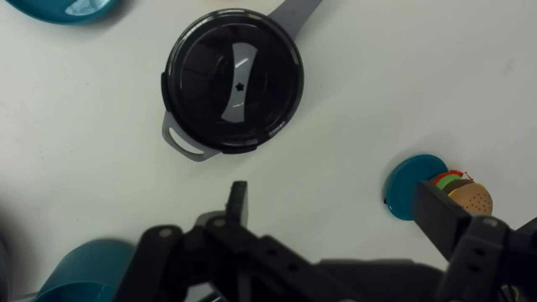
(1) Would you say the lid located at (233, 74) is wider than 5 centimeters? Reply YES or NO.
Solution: YES
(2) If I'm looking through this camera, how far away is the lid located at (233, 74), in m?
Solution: 0.241 meters
